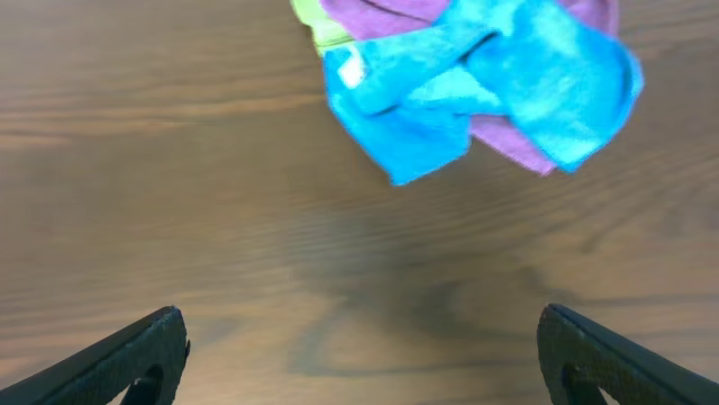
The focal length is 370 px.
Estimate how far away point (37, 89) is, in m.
0.344
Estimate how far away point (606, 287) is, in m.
0.263
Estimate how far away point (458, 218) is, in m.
0.287
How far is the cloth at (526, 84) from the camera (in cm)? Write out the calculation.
Physical span ≈ 26.9 cm
Endpoints: (330, 98), (641, 77)
Span in the image = √((641 - 330)² + (98 - 77)²) = 312 px
Distance = focal length · physical span / span in the image = 370 · 26.9 / 312 = 31.9 cm
